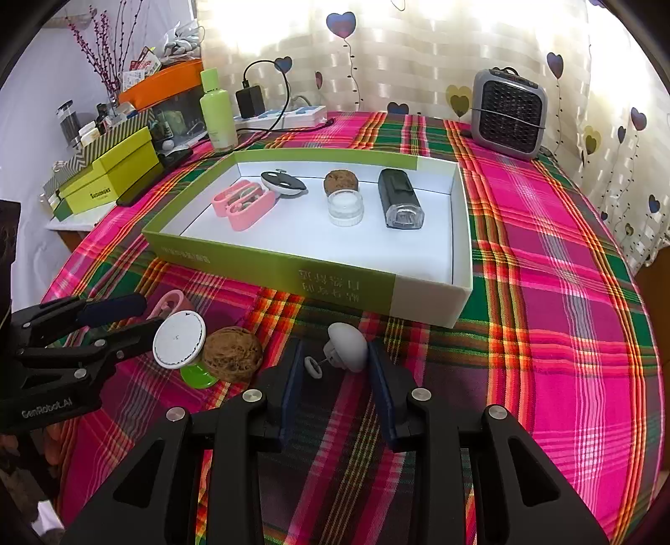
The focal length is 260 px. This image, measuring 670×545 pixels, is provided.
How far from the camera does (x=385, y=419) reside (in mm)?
74

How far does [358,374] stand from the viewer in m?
0.124

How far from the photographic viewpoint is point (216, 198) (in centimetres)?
22.2

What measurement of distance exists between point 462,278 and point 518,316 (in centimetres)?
5.2

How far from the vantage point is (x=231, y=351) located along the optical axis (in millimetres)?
110

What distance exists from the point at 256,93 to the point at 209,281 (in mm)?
440

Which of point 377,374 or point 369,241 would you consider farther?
point 369,241

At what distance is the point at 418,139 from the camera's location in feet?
1.062

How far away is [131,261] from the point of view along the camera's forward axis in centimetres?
20.7

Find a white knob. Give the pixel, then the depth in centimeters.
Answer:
(349, 347), 10.9 centimeters

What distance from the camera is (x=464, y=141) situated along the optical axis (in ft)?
1.060

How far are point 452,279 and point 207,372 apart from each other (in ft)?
0.516

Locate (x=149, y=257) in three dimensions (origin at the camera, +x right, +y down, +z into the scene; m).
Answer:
(-0.177, -0.023, 0.203)

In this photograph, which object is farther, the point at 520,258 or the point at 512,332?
the point at 520,258

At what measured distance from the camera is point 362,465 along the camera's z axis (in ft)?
0.307

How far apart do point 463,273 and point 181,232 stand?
23.6 cm

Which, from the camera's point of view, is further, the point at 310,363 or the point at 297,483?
the point at 310,363

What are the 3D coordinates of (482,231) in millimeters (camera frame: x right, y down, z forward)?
(121, -41, 182)
